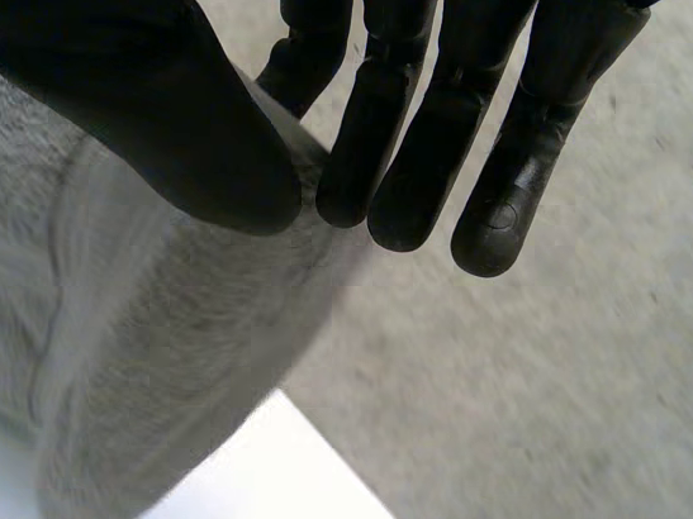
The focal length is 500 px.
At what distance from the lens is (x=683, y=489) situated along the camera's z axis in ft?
2.123

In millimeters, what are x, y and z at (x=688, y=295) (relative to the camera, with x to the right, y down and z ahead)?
(422, 45, 627)

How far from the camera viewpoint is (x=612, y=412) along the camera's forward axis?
65.6 centimetres

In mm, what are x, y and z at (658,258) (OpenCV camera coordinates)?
(387, -1, 630)

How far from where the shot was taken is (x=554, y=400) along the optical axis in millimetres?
670

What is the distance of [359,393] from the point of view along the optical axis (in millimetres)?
726

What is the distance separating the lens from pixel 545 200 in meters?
0.651

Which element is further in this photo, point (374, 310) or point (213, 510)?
point (374, 310)

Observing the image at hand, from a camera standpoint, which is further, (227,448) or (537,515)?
(537,515)

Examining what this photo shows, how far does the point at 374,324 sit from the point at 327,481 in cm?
22.0

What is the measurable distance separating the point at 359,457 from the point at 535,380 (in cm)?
27.4

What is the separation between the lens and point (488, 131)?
66.2 cm

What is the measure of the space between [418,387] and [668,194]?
1.317 feet

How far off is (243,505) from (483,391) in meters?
0.352

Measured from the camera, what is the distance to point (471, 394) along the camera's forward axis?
2.273 feet

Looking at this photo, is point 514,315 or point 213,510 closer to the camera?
point 213,510

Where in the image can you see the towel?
(169, 331)

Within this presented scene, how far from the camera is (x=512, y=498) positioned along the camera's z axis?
0.693m
